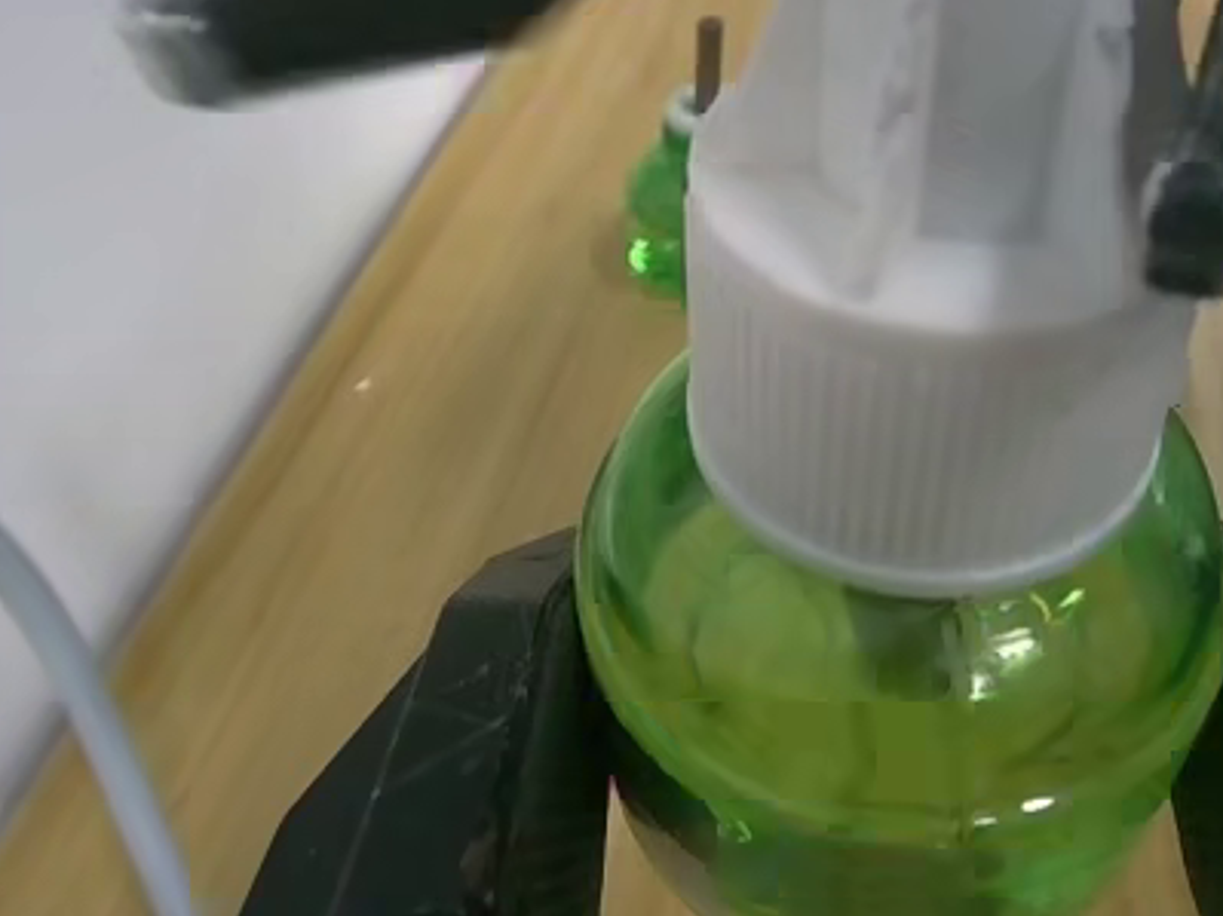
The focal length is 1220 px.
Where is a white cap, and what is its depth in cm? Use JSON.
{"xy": [939, 182], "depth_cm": 5.2}
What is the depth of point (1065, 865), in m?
0.072
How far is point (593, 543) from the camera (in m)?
0.075
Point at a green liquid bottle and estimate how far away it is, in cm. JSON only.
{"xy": [902, 706], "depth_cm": 6.5}
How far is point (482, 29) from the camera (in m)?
0.069
